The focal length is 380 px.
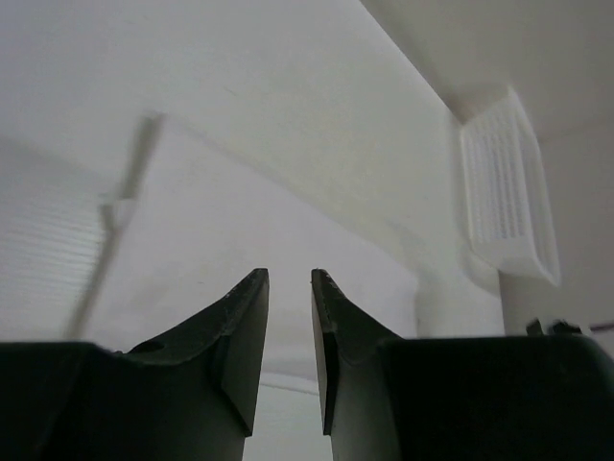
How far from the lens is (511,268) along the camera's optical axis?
0.703 metres

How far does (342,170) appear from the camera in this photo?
411 mm

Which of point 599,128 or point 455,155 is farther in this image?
point 599,128

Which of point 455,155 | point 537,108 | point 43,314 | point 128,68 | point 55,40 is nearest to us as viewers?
point 43,314

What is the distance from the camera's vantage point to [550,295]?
0.762 meters

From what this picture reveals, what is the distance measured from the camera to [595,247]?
0.734 metres

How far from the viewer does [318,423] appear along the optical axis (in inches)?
12.62

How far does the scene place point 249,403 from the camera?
0.111 metres

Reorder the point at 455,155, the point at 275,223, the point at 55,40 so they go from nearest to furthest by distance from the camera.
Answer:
the point at 55,40, the point at 275,223, the point at 455,155

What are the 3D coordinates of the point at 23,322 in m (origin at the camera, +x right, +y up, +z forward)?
(-0.137, -0.043, 0.183)

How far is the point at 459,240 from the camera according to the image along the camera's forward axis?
2.101ft

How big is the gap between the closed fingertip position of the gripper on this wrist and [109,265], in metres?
0.126

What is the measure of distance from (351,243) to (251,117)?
0.166 meters

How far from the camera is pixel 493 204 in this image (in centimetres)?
65.4

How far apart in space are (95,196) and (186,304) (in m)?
0.088

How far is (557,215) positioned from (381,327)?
88.8 cm

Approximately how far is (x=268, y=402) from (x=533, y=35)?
0.673 m

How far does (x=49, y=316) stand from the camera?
7.52 inches

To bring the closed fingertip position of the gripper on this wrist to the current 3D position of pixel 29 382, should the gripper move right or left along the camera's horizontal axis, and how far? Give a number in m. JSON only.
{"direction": "left", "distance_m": 0.018}

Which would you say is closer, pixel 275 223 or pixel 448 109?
pixel 275 223

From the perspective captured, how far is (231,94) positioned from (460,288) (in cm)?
48.3

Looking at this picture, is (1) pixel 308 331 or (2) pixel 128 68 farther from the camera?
(1) pixel 308 331

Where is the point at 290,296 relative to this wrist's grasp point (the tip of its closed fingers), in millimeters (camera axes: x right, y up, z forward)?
(-3, -35, 170)

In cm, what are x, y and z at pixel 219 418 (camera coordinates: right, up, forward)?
(-1.6, -3.6, 7.3)

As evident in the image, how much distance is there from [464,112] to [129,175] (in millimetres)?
708

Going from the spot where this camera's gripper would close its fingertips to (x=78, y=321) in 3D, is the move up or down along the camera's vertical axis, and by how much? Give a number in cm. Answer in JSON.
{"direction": "down", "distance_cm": 3.0}

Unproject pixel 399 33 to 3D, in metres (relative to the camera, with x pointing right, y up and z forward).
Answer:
(0.160, 0.324, 0.594)
